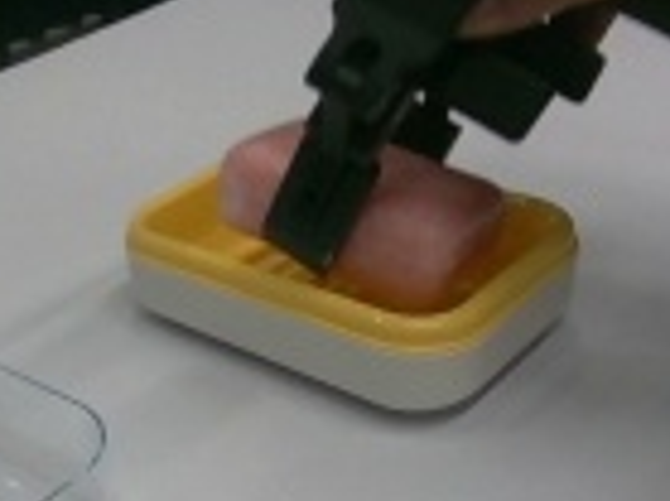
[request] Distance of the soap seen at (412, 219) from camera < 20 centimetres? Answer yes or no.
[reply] no
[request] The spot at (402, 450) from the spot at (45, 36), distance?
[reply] 227.7 centimetres
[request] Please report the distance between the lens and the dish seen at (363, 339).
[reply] 30.7 centimetres
